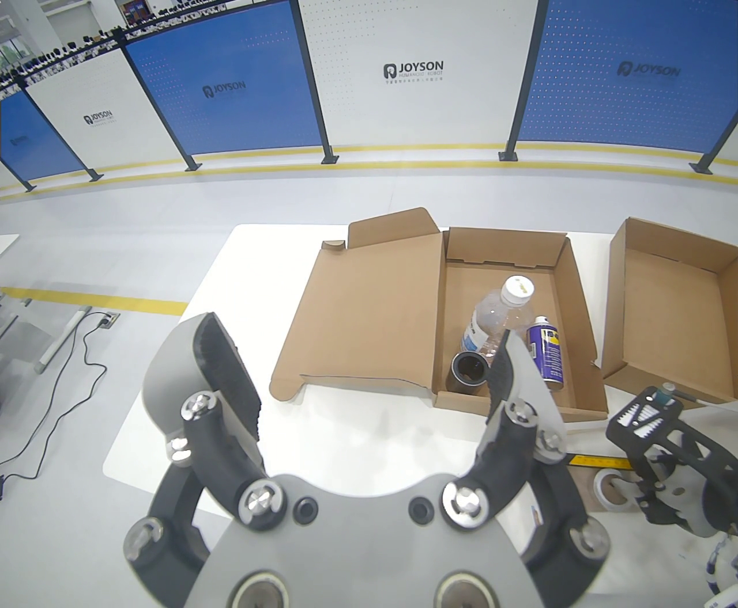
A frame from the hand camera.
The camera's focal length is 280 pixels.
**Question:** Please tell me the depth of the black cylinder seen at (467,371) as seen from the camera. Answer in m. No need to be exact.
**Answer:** 0.38

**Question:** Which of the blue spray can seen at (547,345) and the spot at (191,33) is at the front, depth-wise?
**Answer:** blue spray can seen at (547,345)

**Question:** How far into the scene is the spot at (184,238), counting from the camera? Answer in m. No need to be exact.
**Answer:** 2.05

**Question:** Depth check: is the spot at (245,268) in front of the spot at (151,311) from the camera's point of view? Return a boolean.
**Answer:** True

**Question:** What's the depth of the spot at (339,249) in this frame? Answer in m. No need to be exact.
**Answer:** 0.61

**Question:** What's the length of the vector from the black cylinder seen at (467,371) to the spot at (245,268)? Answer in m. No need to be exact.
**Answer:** 0.52

